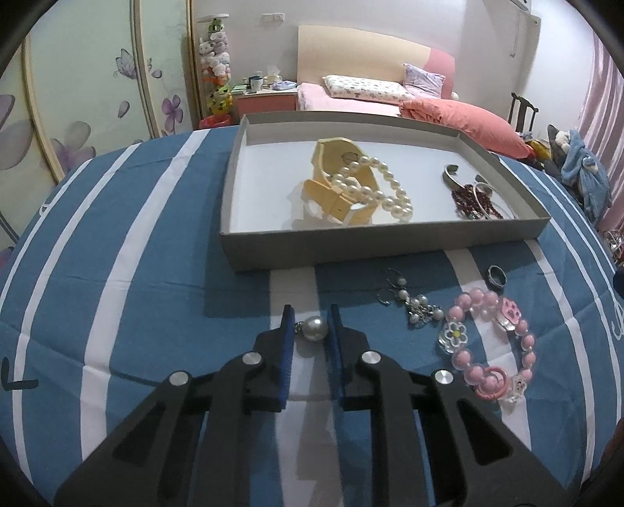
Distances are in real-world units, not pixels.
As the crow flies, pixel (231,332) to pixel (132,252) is 0.111 metres.
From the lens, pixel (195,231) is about 0.166 metres away.
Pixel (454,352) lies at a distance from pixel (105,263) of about 0.255 metres.
